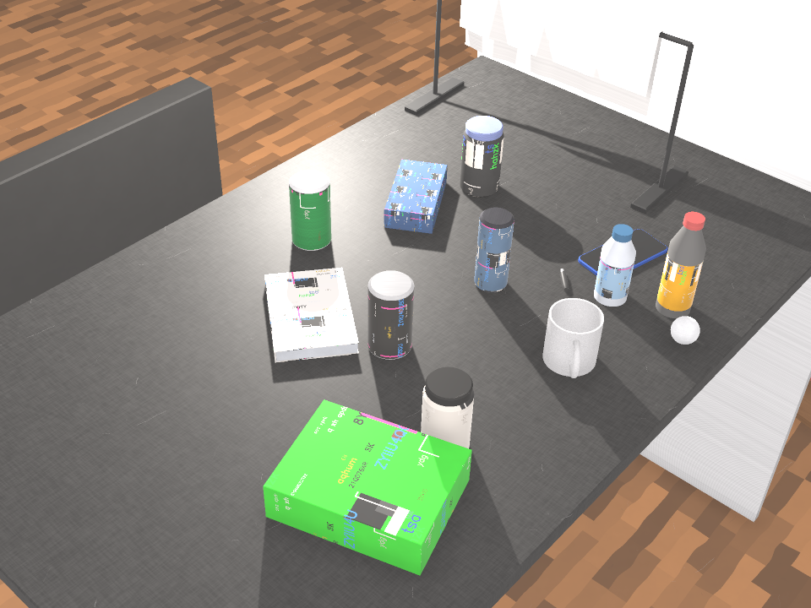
Hey, which is nearer the camera, the ball at (685,330) or point (800,489)?
the ball at (685,330)
the bottle at (682,268) vs point (304,123), which is further away
point (304,123)
At what distance from the camera does the can at (310,209) appear? Give it in metres.
1.70 metres
Camera-to-point (438,374) range? Give it in metres.
1.37 metres
Camera distance of point (743,522)? Give it in metres.
2.43 metres
Is it point (355,535) or point (14,57) that's closer to the camera?
point (355,535)
From where this photo was taken, how far away is point (684,476)? Give it in metres.
2.52 metres
